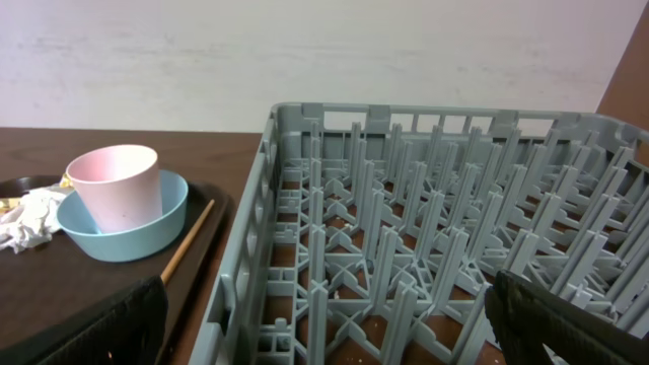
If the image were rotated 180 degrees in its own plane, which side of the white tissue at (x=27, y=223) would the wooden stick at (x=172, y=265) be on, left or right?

left

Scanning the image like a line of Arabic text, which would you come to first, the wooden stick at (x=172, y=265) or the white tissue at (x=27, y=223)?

the wooden stick

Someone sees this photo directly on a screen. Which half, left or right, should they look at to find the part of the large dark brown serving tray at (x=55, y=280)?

left

